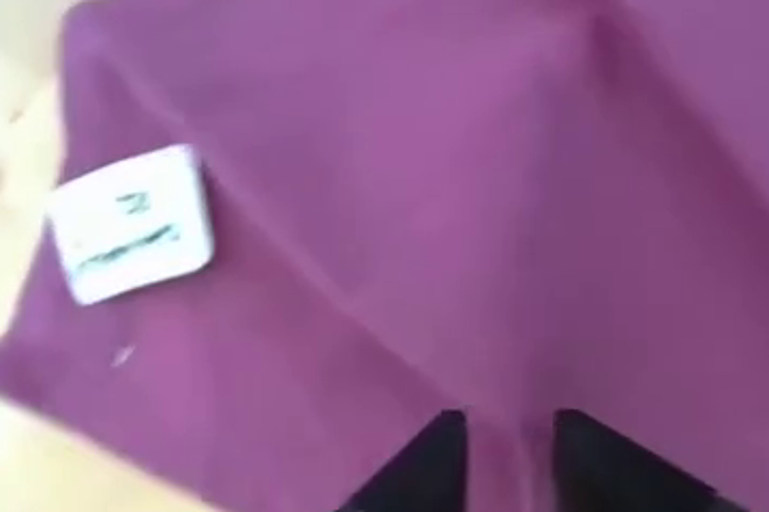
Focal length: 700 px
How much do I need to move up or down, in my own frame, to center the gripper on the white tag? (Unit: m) 0.016m up.
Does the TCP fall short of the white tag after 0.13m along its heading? No.
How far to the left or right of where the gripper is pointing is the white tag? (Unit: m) 0.095m to the left.
